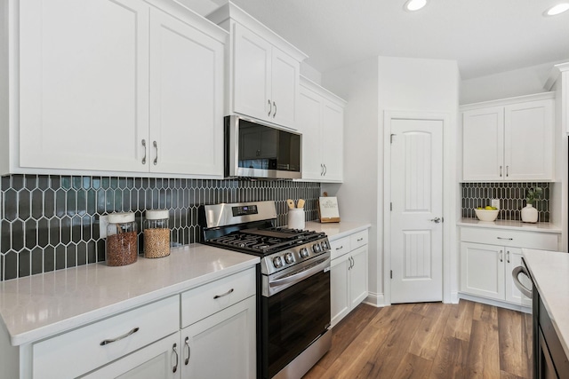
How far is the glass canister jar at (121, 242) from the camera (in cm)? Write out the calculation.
Edge pixels: (121, 212), (121, 266)
Physical size: about 27.6 cm
Apparent size = 266 - 212 = 54 px
Focal length: about 280 px
Depth = focal length * physical size / apparent size = 280 * 27.6 / 54 = 143.1 cm
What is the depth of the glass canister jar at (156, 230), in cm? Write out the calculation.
Edge pixels: (156, 209), (156, 258)
Physical size: about 27.8 cm
Apparent size = 258 - 209 = 49 px
Depth = focal length * physical size / apparent size = 280 * 27.8 / 49 = 158.9 cm
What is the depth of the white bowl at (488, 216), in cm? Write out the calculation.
Edge pixels: (474, 211), (498, 212)
Physical size: about 28.4 cm
Apparent size = sqrt((498 - 474)^2 + (212 - 211)^2) = 24 px
Depth = focal length * physical size / apparent size = 280 * 28.4 / 24 = 331.3 cm
